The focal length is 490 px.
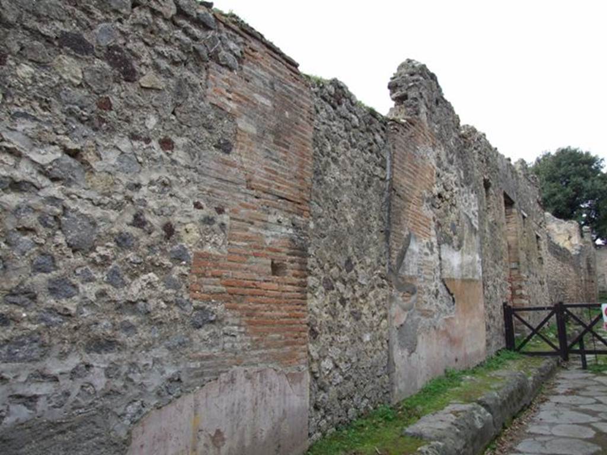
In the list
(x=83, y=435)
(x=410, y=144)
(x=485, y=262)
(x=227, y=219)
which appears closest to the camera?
(x=83, y=435)

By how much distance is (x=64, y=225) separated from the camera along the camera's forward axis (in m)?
2.23

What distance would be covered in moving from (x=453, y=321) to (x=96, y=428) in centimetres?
483

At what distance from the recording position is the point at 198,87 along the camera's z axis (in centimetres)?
296

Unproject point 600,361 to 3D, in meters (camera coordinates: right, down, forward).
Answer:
(5.01, 2.27, 8.34)

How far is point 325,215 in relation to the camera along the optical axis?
156 inches

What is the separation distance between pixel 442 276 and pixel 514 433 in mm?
1891

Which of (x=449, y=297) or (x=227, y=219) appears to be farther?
(x=449, y=297)

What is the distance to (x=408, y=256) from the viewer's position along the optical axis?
5137 millimetres

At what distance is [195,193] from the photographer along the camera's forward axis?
2.86m

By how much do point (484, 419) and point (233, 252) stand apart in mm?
2769

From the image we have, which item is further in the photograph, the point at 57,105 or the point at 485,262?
the point at 485,262

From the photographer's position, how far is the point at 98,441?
2.24 m

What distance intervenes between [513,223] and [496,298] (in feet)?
7.66

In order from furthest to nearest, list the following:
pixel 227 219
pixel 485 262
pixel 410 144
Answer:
pixel 485 262 > pixel 410 144 > pixel 227 219

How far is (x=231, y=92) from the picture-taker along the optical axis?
3180 millimetres

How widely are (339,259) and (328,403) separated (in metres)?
1.13

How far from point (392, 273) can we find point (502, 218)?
5377mm

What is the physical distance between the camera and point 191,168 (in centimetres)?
285

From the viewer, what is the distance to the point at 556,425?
15.8ft

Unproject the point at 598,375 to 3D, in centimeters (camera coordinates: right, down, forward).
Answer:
(424, 212, 709)

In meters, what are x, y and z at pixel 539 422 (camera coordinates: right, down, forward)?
(2.38, 1.98, 4.99)

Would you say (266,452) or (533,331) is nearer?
(266,452)
